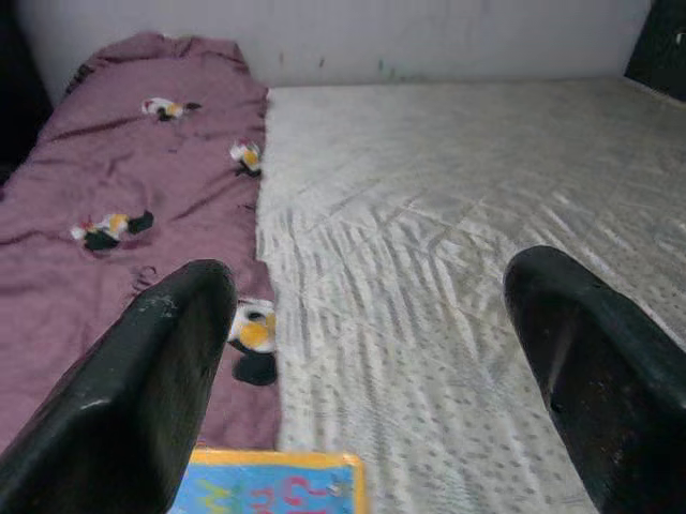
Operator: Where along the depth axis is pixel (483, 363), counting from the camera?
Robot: about 0.509 metres
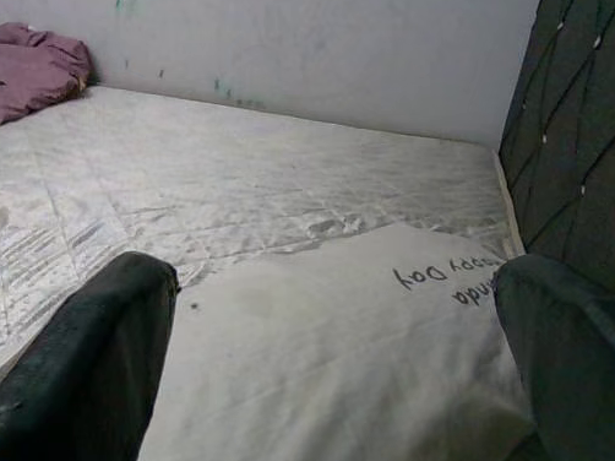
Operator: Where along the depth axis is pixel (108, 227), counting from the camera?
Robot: about 0.824 metres
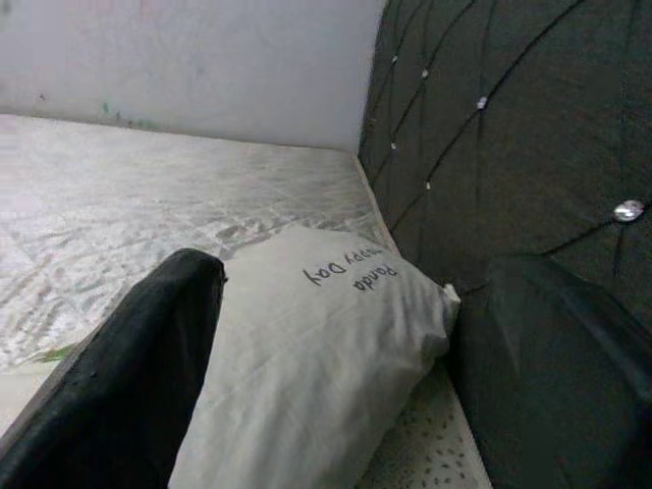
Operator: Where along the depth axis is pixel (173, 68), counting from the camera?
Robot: about 1.238 metres
